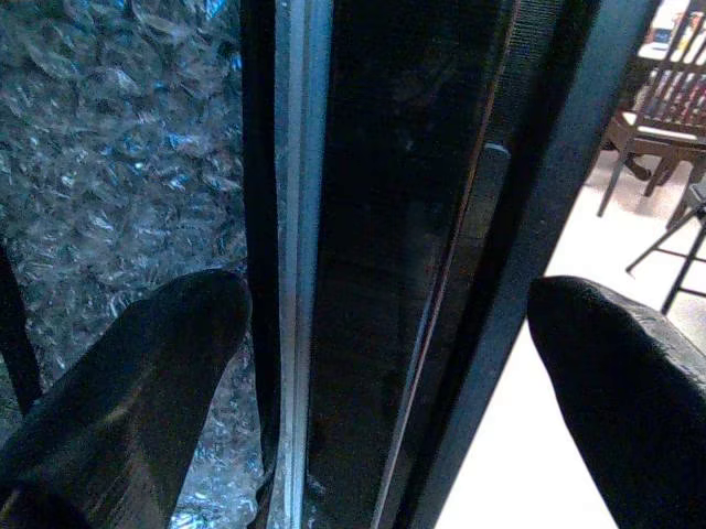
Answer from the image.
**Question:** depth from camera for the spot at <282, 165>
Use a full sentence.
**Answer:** The spot at <282, 165> appears at a camera distance of 8.6 cm.

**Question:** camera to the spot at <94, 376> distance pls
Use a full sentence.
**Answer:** Relative to the camera, the spot at <94, 376> sits at a depth of 6.0 cm.

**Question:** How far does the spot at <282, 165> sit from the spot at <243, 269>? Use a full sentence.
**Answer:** The segment joining the spot at <243, 269> and the spot at <282, 165> has a length of 2.8 cm.

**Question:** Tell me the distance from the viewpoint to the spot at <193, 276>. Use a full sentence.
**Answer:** Relative to the camera, the spot at <193, 276> sits at a depth of 8.7 cm.

